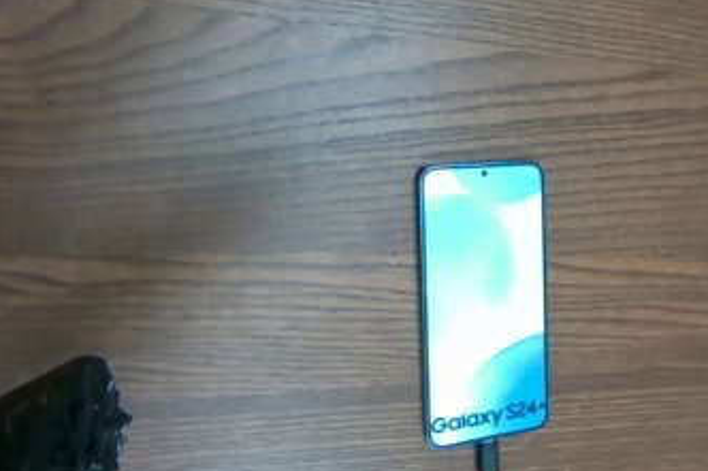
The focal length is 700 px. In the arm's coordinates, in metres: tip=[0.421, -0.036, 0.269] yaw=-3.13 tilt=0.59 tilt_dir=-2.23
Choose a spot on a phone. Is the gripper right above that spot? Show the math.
Phone: at (483, 224)
Going straight down, the gripper lands at: (246, 214)
Offset right in the picture ≈ 0.128 m
Offset up in the picture ≈ -0.008 m
Picture right, in the arm's axes = (cos(yaw), sin(yaw)) = (cos(-3.13), sin(-3.13)) = (-1.000, -0.012)
Picture up, in the arm's axes = (-sin(yaw), cos(yaw)) = (0.012, -1.000)
Move = offset right * picture right + offset up * picture up = 0.128 * (-1.000, -0.012) + (-0.008) * (0.012, -1.000) = (-0.128, 0.006) m
Goal = tip + move = (0.421, -0.036) + (-0.128, 0.006) = (0.293, -0.030) m
Distance to move = sqrt((-0.128)^2 + 0.006^2) = 0.128 m
Lined up (within 0.02 m)? 0.128 >= 0.02, so no
